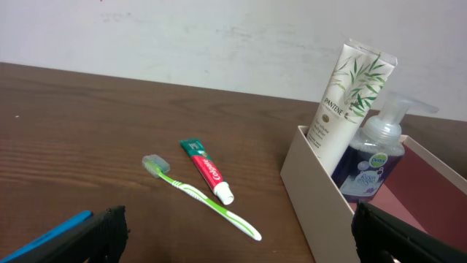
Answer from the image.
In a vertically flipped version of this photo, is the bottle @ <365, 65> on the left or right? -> right
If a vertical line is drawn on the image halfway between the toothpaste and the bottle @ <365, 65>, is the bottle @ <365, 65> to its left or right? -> right
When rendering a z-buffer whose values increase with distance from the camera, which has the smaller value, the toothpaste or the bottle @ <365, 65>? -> the bottle
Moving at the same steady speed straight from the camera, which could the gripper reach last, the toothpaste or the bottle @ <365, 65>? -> the toothpaste
